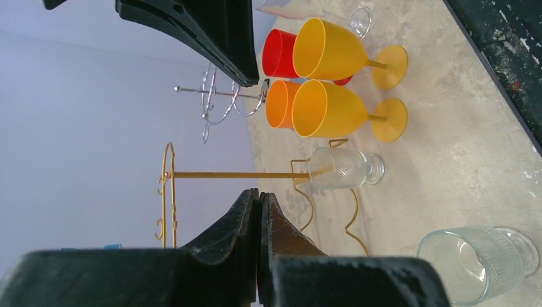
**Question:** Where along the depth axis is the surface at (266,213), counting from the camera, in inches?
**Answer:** Roughly 4.4 in.

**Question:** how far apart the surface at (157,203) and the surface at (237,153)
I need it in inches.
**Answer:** Roughly 12.2 in.

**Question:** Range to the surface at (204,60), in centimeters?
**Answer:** Roughly 103.5 cm.

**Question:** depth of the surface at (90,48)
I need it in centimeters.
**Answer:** Roughly 89.0 cm.

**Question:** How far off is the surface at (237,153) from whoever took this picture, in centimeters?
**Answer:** Roughly 95.9 cm.

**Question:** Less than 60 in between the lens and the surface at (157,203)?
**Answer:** Yes.

